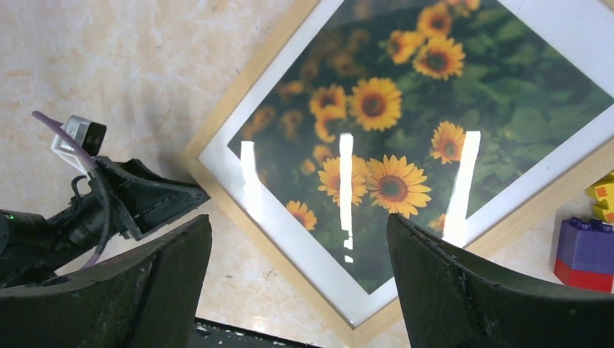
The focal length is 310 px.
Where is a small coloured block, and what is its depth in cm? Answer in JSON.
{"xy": [585, 250], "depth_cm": 28.0}
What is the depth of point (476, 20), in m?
0.304
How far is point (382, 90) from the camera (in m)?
0.342
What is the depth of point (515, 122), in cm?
30.7
